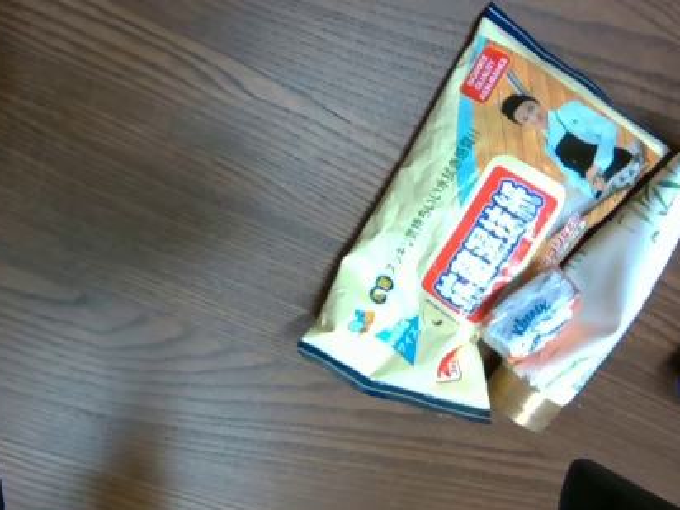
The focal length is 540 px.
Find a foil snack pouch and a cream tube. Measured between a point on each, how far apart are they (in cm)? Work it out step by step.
Foil snack pouch: pixel (528, 157), depth ≈ 32.2 cm
Cream tube: pixel (613, 269), depth ≈ 33.2 cm
Difference in the image plane ≈ 8.9 cm
Depth difference = 33.2 − 32.2 = 1.0 cm
Straight-line distance = √(difference in the image plane² + depth difference²) = √(8.9² + 1.0²) = 9.0 cm
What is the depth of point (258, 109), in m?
0.31
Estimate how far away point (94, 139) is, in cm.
30.7
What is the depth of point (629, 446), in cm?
42.4
